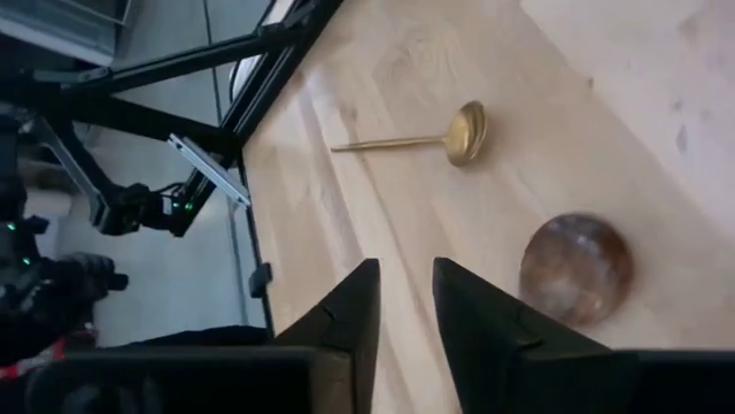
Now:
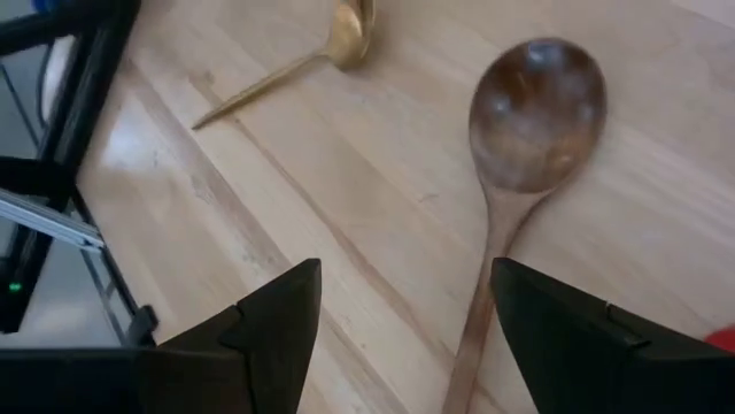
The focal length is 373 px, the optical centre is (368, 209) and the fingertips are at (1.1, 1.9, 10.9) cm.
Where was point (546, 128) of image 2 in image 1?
[577, 289]
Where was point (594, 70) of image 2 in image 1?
[627, 260]
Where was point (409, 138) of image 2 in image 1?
[482, 234]
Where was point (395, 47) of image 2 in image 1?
[494, 163]
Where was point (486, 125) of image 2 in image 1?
[540, 261]
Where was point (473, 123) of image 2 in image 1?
[530, 253]
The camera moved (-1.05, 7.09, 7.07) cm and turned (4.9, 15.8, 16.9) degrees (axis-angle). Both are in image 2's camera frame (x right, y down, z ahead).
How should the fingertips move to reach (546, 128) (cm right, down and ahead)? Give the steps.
Match in image 1: (577, 289)
Lens distortion: small
Corrected for the turn = (577, 289) rotated by (-4.9, -15.8, -16.9) degrees = (477, 268)
Shift in y = 268 - 128 = 140 px
Pixels from centre = 268 - 209 = 59 px
Depth = (focal length * move down - pixels from centre * move ahead) / shift = (373 * 7.09 - 59 * 7.07) / 140 = (2644.57 - 417.13) / 140 = 2227.44 / 140 = 15.9 cm
Right of the camera = (x - centre x) * depth / focal length = (546 - 368) * 15.9 / 373 = 7.6 cm
Down from the camera = (y - centre y) * depth / focal length = (128 - 209) * 15.9 / 373 = -3.5 cm
From the fingertips = (right, down, depth) - fingertips = (7.6, -3.5, 15.9) - (1.1, 1.9, 10.9) = (6.5, -5.4, 5.0) cm
Would closing now pinch that exact spot? no
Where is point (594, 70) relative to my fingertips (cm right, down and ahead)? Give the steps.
Match in image 1: (627, 260)
Lens distortion: small
Corrected for the turn = (627, 260) rotated by (-4.9, -15.8, -16.9) degrees = (506, 229)
Shift in y = 229 - 70 = 159 px
Pixels from centre = 229 - 209 = 20 px
Depth = (focal length * move down - pixels from centre * move ahead) / shift = (373 * 7.09 - 20 * 7.07) / 159 = (2644.57 - 141.4) / 159 = 2503.17 / 159 = 15.7 cm
Right of the camera = (x - centre x) * depth / focal length = (594 - 368) * 15.7 / 373 = 9.5 cm
Down from the camera = (y - centre y) * depth / focal length = (70 - 209) * 15.7 / 373 = -5.9 cm
From the fingertips = (right, down, depth) - fingertips = (9.5, -5.9, 15.7) - (1.1, 1.9, 10.9) = (8.4, -7.8, 4.8) cm
Would closing now pinch that exact spot? no
